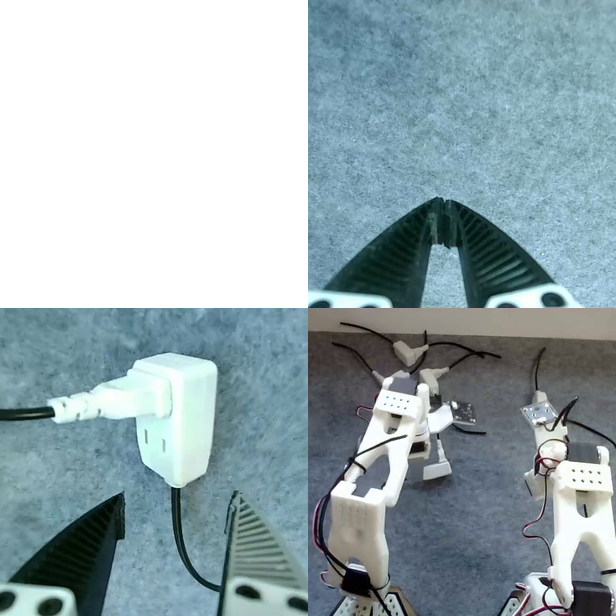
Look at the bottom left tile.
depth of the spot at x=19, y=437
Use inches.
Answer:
5.2
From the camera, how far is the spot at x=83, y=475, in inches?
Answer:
5.8
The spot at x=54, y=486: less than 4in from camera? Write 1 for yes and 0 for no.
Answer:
0
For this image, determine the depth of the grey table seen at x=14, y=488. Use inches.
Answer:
5.7
